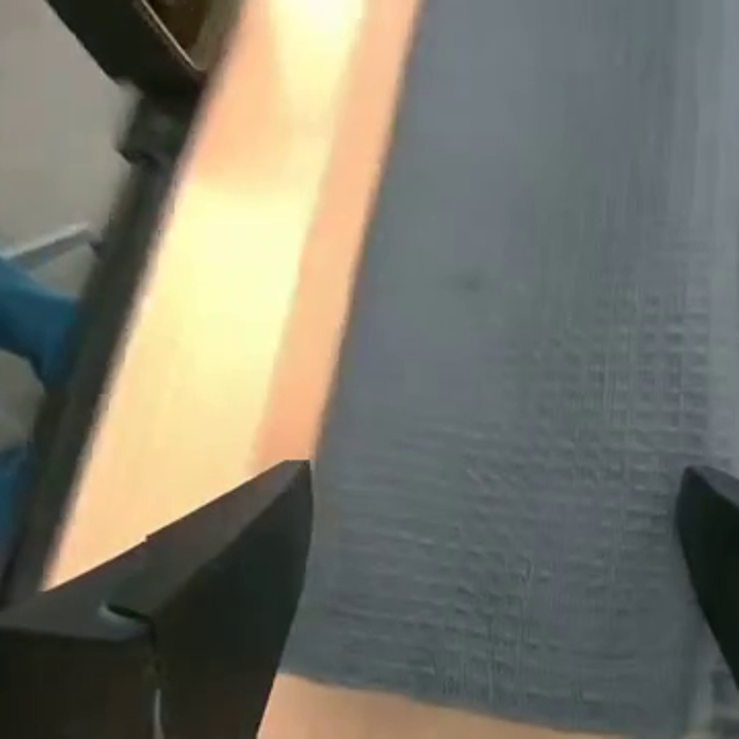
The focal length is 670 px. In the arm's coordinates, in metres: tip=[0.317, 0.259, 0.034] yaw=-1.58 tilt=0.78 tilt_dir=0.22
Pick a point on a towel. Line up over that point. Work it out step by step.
Towel: at (561, 370)
Where the gripper would land: (509, 493)
Gap right in the picture ≈ 0.010 m
Gap up in the picture ≈ 0.022 m
Picture right, in the arm's axes = (cos(yaw), sin(yaw)) = (cos(-1.58), sin(-1.58)) = (-0.009, -1.000)
Picture up, in the arm's axes = (-sin(yaw), cos(yaw)) = (1.000, -0.009)
Move = gap right · picture right + gap up · picture up = 0.010 · (-0.009, -1.000) + 0.022 · (1.000, -0.009) = (0.022, -0.010) m
Goal = tip + move = (0.317, 0.259) + (0.022, -0.010) = (0.339, 0.249) m
Distance to move = √(0.022² + (-0.010)²) = 0.024 m
Lined up to begin with (within 0.02 m)? 0.024 ≥ 0.02, so no
